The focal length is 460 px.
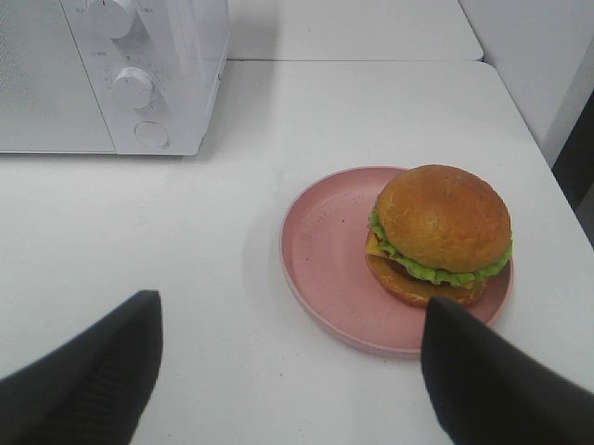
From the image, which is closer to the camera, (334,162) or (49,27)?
(49,27)

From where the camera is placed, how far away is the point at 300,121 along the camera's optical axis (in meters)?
0.593

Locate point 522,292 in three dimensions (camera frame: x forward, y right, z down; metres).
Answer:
(0.423, 0.204, 0.080)

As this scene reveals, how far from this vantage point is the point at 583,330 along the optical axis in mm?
397

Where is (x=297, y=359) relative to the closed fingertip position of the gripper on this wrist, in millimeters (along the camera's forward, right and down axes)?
(260, 0, 95)

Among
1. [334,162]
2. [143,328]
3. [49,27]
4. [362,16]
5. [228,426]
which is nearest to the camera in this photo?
[143,328]

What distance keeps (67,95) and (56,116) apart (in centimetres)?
3.3

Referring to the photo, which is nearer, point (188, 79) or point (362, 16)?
point (188, 79)

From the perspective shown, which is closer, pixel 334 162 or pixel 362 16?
pixel 334 162

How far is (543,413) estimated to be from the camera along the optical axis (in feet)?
0.237

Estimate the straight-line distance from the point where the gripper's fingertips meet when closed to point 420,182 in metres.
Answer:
0.264

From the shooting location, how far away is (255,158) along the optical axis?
0.545m

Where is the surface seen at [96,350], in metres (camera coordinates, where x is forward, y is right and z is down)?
(0.084, -0.036, 0.026)

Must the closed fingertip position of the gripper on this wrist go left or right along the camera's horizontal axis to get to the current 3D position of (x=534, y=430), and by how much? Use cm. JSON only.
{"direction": "right", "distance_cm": 3.7}

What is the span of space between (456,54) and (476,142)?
0.649ft

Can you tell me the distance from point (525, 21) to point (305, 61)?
0.293 m

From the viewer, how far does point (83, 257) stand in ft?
1.489

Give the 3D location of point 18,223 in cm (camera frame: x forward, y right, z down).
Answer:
(48.4, -28.8, 2.0)

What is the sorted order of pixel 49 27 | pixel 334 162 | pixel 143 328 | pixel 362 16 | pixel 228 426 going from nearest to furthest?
pixel 143 328 < pixel 228 426 < pixel 49 27 < pixel 334 162 < pixel 362 16

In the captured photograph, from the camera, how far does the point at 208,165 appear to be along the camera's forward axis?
1.766 feet

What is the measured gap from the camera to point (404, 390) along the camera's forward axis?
0.363 m

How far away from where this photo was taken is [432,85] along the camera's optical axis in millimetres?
646

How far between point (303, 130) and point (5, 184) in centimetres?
34.5

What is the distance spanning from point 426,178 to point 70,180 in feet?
1.283

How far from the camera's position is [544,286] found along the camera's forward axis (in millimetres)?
428

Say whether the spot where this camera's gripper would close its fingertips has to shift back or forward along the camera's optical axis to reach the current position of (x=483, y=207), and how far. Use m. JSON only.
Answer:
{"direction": "forward", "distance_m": 0.223}

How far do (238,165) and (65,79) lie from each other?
193 millimetres
